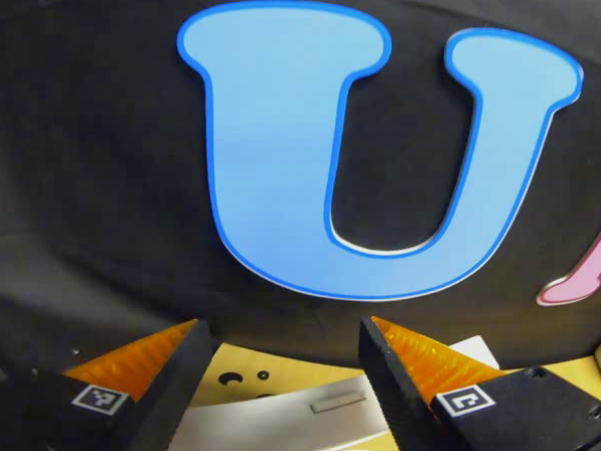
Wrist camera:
> What distance is the surface at [212, 156] from the camera at (inches)?
10.4
> Who's closer to the camera, the surface at [316, 278] or the surface at [443, 88]?
surface at [443, 88]
> Estimate the camera's range to the surface at [430, 248]. (in inches)
11.4
> From this vantage point, how far off is the surface at [109, 345] (inches)?
19.6
> Range to the surface at [439, 234] (inches)?
11.0
> What distance is the surface at [328, 299] from the camera at (inches)?
14.2
